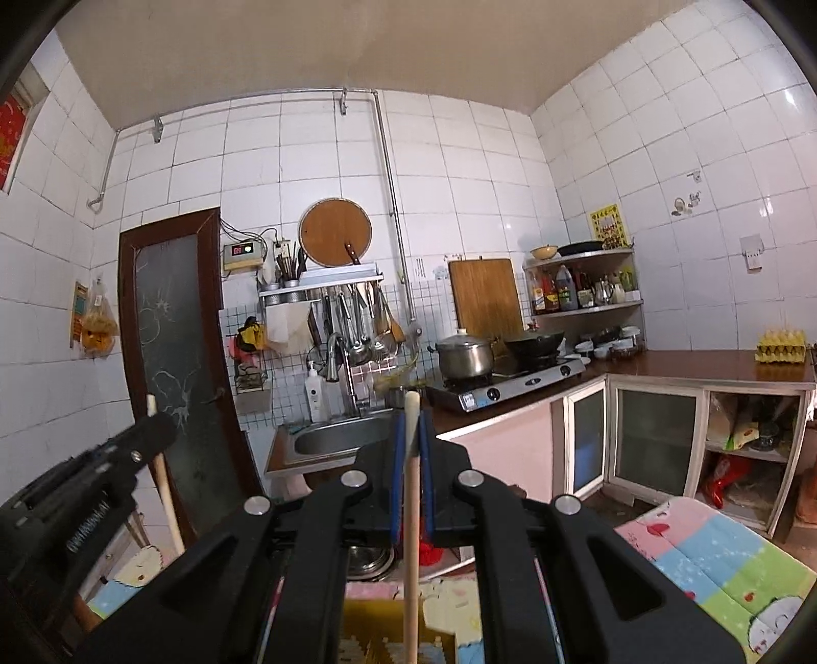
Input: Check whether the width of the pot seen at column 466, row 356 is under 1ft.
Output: Yes
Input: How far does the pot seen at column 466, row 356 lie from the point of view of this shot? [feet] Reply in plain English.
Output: The camera is separated from the pot seen at column 466, row 356 by 4.2ft.
